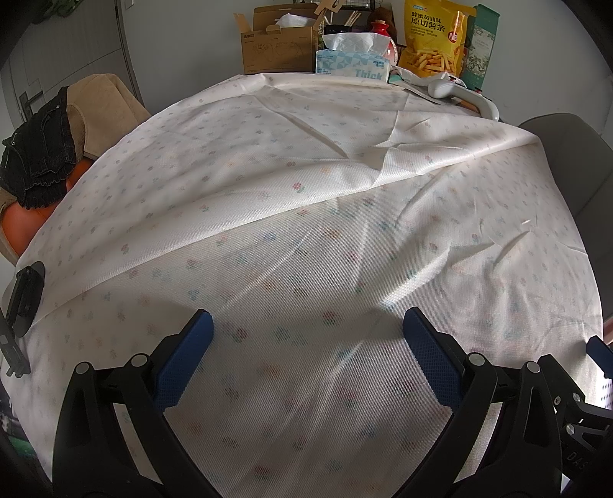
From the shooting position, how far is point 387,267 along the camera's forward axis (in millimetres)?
132

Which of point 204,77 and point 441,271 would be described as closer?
point 441,271

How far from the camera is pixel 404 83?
1.166 feet

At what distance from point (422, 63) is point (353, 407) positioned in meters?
0.742

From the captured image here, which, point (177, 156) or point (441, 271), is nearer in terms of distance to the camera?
point (441, 271)

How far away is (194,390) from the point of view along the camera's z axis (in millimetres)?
91

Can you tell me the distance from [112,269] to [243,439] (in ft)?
0.444

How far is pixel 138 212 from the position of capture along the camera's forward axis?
6.36 inches

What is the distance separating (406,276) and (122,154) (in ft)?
1.154

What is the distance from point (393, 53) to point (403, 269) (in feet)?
1.831

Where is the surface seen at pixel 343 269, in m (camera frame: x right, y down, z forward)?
(0.020, 0.014, 0.132)

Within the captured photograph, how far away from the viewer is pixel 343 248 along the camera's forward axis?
0.460 feet

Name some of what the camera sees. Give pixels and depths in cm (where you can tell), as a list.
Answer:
- tissue box (353, 66): 33.4 cm
- yellow snack bag (433, 42)

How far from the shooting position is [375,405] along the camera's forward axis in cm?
8.8

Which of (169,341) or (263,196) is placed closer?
(169,341)

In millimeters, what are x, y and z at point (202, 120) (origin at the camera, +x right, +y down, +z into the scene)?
(-140, -168, 263)

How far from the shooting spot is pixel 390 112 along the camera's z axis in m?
0.233

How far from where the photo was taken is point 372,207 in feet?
0.521
